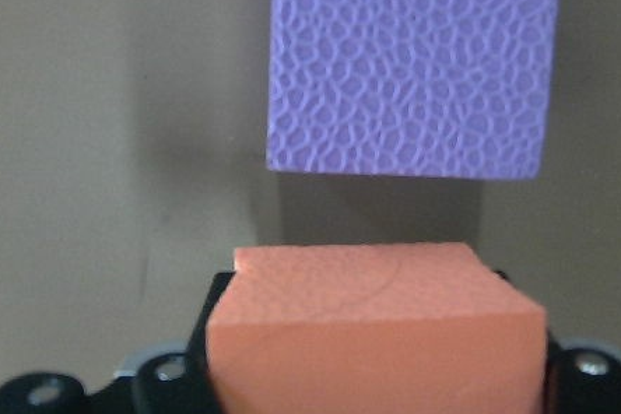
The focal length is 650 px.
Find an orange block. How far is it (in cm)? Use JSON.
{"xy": [369, 364], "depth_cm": 12.9}
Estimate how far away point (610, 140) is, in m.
0.21
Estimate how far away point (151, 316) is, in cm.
20.9
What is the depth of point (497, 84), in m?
0.14
